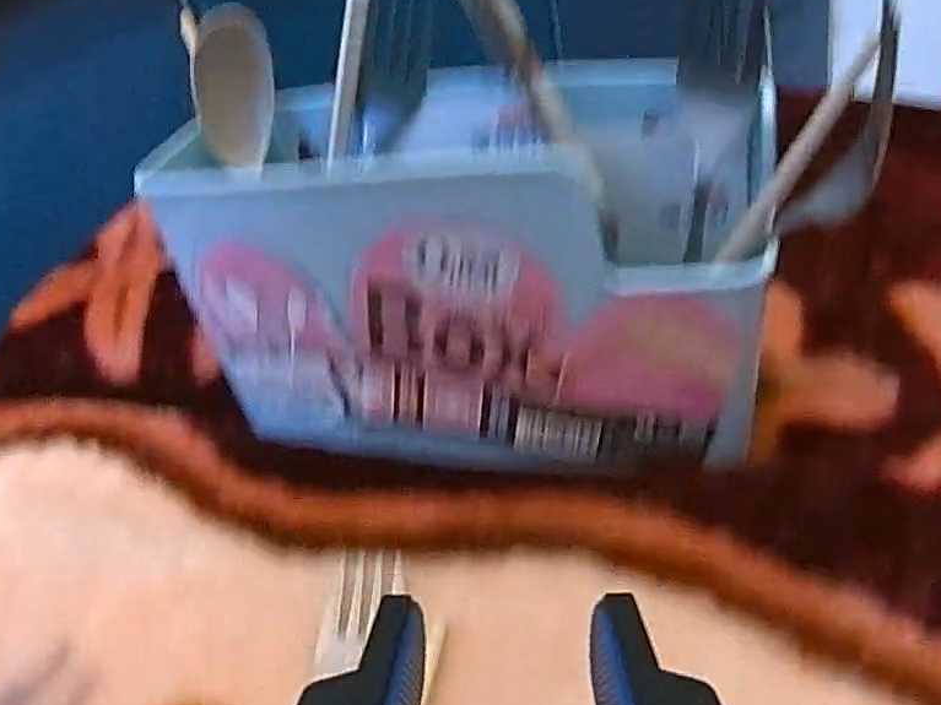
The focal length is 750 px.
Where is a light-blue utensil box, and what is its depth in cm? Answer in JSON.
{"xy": [434, 297], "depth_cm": 20.5}
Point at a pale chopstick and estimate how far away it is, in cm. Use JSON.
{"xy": [755, 224], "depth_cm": 19.6}
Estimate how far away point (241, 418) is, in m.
0.294
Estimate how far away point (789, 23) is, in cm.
122.2
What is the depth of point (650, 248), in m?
0.243
